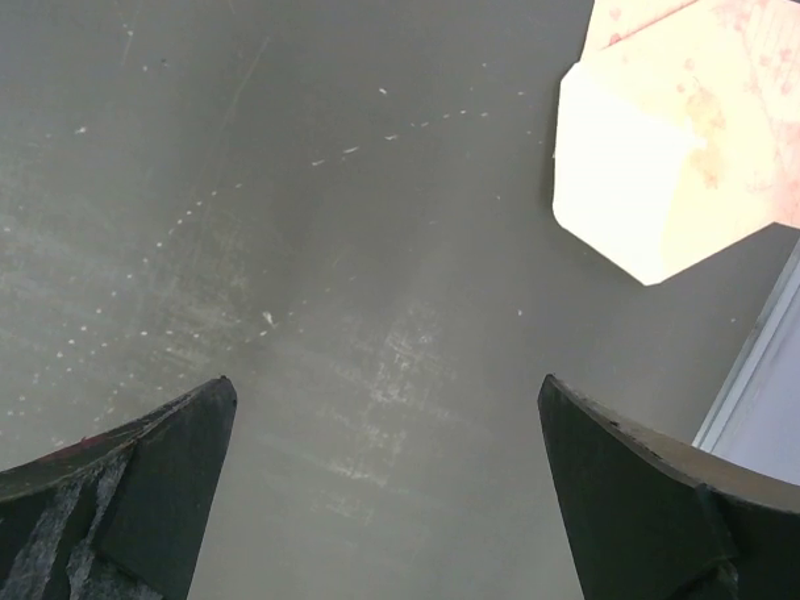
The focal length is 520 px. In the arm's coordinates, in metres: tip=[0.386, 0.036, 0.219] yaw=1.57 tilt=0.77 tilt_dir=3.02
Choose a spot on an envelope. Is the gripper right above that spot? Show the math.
Envelope: at (687, 144)
Spot straight below the gripper: (355, 317)
Offset right in the image: about 0.228 m
Offset up in the image: about 0.120 m
Image right, in the arm's axes = (cos(yaw), sin(yaw)) = (cos(1.57), sin(1.57)) = (0.001, 1.000)
Image up, in the arm's axes = (-sin(yaw), cos(yaw)) = (-1.000, 0.001)
Move = offset right * image right + offset up * image up = 0.228 * (0.001, 1.000) + 0.120 * (-1.000, 0.001) = (-0.120, 0.228) m
New position = tip + move = (0.386, 0.036) + (-0.120, 0.228) = (0.266, 0.264) m
Length of the move = sqrt((-0.120)^2 + 0.228^2) = 0.258 m
Lined up (within 0.02 m)? 0.258 >= 0.02, so no
